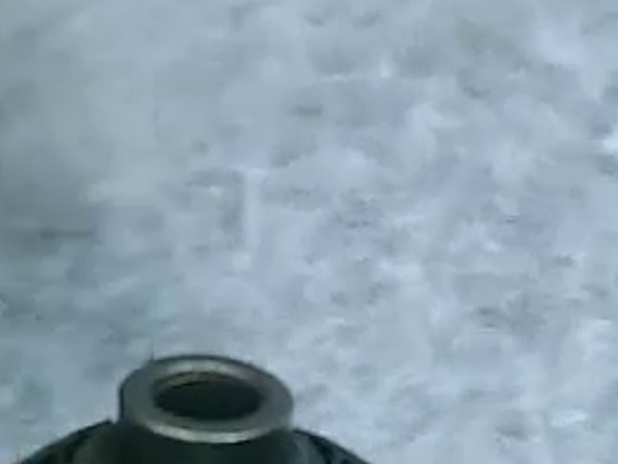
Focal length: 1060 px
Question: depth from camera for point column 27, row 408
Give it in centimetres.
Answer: Depth: 16.2 cm.

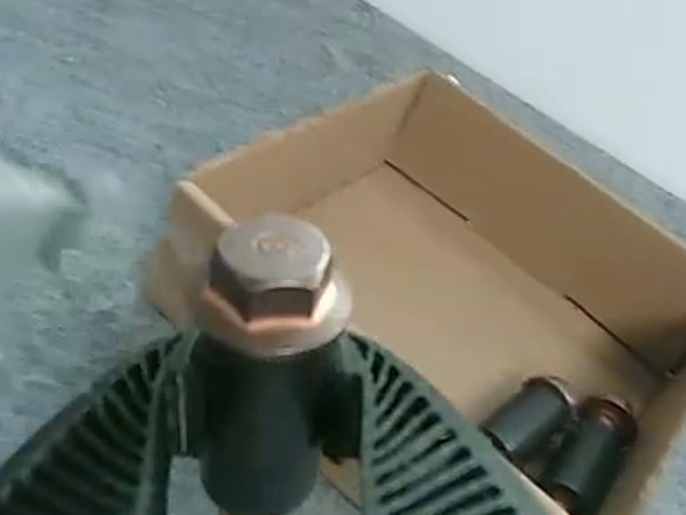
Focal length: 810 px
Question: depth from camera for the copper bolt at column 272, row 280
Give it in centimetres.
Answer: Depth: 10.2 cm.

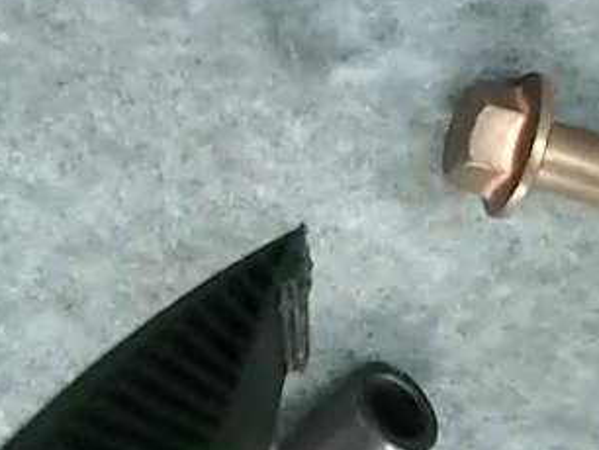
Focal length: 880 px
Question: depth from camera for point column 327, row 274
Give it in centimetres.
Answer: Depth: 15.1 cm.

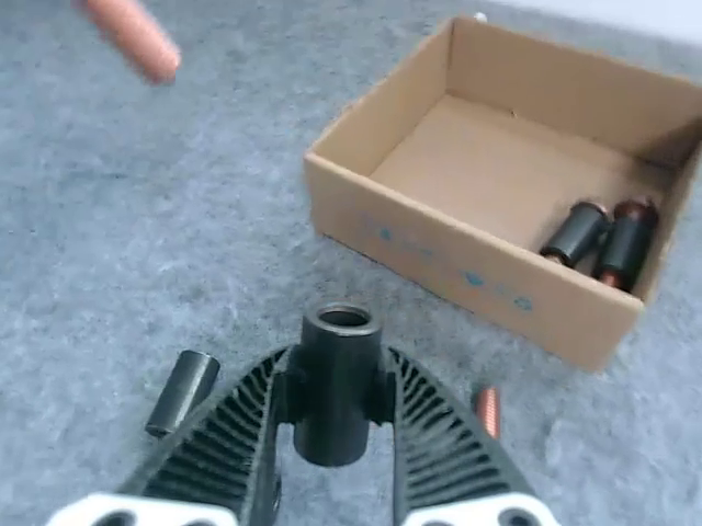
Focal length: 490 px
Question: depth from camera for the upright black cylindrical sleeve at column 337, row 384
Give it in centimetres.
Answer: Depth: 11.3 cm.

